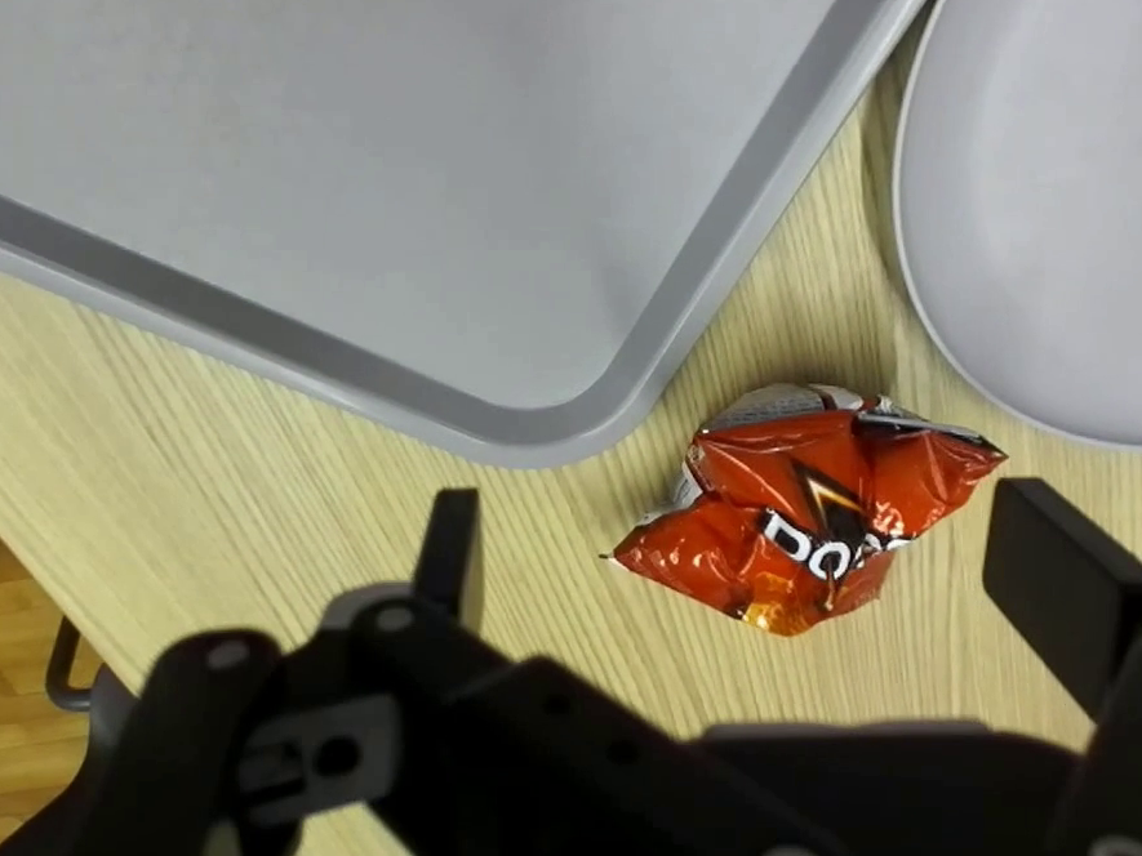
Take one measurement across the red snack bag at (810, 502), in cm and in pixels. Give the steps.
Real size ≈ 10.8 cm
Edges: (730, 616), (884, 399)
Size in the image = √((884 - 730)² + (616 - 399)²) = 266 px
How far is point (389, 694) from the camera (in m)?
0.11
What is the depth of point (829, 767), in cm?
8.8
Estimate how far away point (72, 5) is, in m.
0.30
